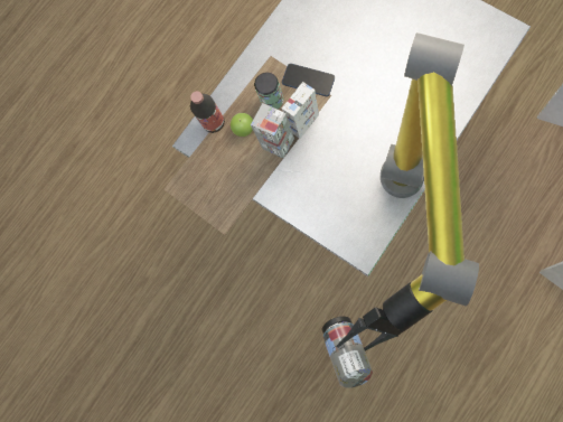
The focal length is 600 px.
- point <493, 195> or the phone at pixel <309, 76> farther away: point <493, 195>
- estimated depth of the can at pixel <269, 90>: 5.3 feet
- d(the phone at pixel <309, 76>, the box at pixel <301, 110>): 0.7 feet
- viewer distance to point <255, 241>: 8.5 feet
